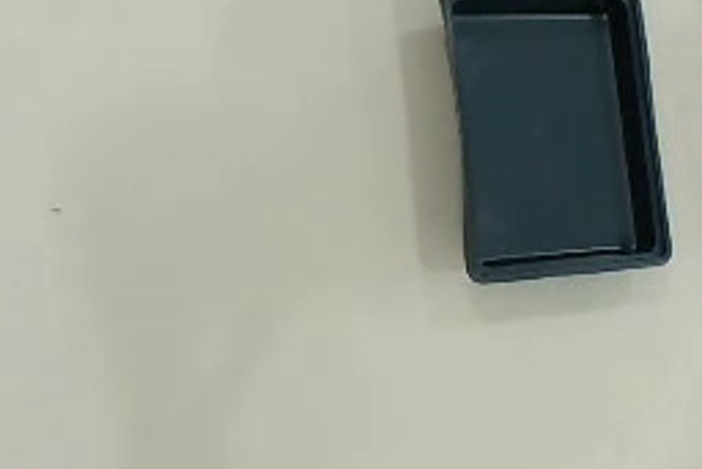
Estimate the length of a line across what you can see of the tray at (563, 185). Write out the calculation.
Physical size ~ 12.6 cm
Opposite edges: (461, 134), (649, 115)
Size in the image = sqrt((649 - 461)**2 + (134 - 115)**2) = 189 px
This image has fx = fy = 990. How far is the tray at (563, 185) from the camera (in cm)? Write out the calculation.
Depth = focal length * physical size / size in the image = 990 * 12.6 / 189 = 66.0 cm
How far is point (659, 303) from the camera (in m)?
0.66
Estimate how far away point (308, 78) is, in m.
0.61
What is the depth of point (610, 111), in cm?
65.5
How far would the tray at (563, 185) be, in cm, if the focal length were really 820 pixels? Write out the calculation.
Depth = focal length * physical size / size in the image = 820 * 12.6 / 189 = 54.7 cm
